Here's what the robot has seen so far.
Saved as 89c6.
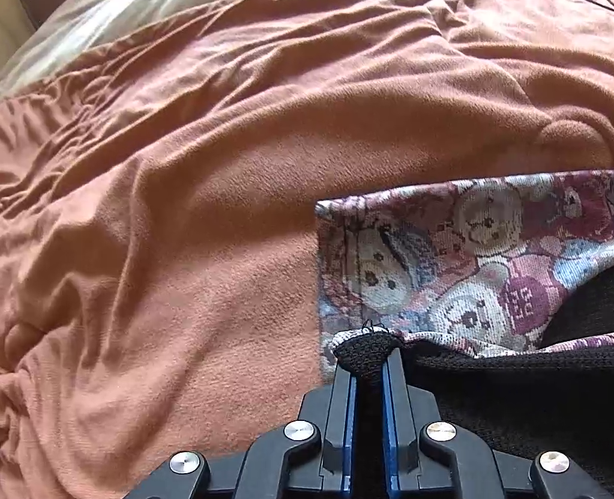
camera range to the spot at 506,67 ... 19.9 centimeters
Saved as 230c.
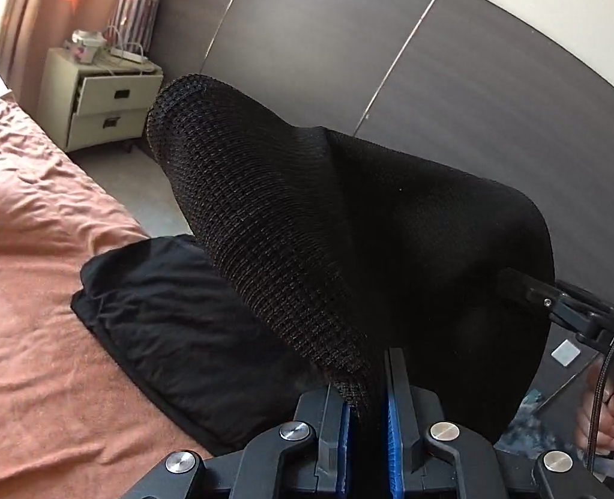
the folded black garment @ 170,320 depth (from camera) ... 38.5 centimeters
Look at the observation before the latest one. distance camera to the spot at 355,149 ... 19.4 centimeters
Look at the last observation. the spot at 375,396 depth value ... 9.7 centimeters
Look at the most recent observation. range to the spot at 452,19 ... 84.9 centimeters
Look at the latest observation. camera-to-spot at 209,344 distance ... 38.3 centimeters
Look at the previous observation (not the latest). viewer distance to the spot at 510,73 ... 19.3 centimeters
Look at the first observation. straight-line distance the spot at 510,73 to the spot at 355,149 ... 12.0 centimeters
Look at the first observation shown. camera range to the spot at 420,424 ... 8.0 centimeters
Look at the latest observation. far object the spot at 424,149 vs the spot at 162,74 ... The spot at 162,74
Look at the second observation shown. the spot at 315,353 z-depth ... 10.1 centimeters
